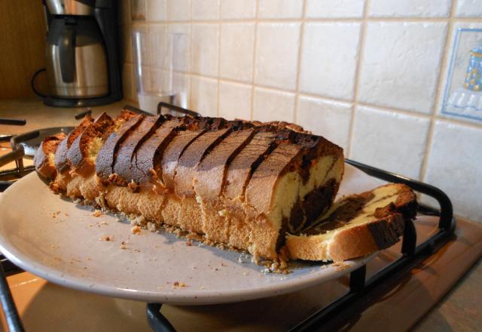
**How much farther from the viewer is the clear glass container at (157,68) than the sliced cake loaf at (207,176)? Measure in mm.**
377 millimetres.

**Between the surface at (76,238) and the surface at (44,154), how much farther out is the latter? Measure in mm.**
71 millimetres.

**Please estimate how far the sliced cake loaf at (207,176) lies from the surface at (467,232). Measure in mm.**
237 millimetres.

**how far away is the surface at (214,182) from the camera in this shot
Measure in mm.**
432 millimetres.

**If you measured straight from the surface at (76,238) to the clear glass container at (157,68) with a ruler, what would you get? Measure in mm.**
427 millimetres.

